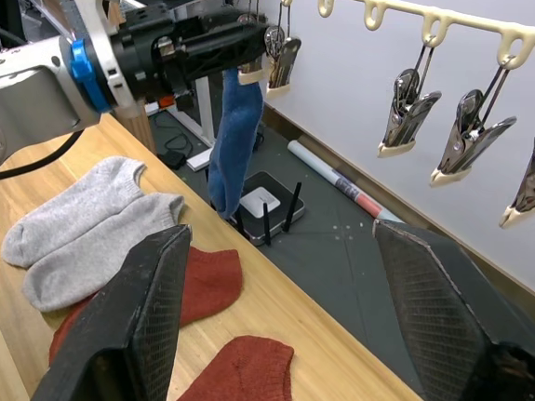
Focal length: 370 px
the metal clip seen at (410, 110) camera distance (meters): 0.24
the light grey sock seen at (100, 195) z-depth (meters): 0.45
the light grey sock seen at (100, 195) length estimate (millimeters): 191
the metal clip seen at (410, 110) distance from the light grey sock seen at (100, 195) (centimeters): 37
